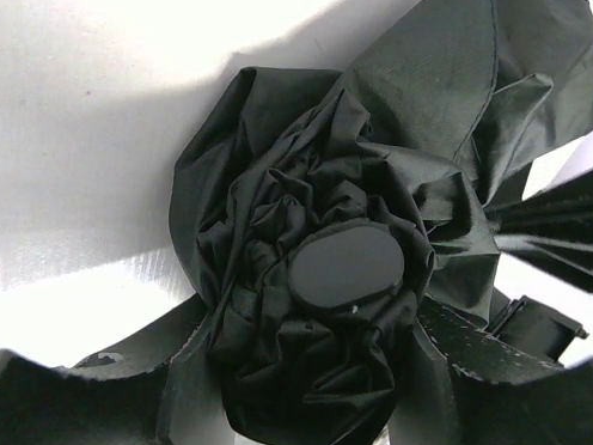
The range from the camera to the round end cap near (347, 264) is 0.093 m.
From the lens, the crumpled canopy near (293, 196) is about 0.100 m away.
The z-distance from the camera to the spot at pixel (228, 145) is 0.111 m.
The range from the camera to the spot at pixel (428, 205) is 0.124 m.
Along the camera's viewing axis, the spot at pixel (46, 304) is 0.119 m out.
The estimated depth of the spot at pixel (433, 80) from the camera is 0.117 m.
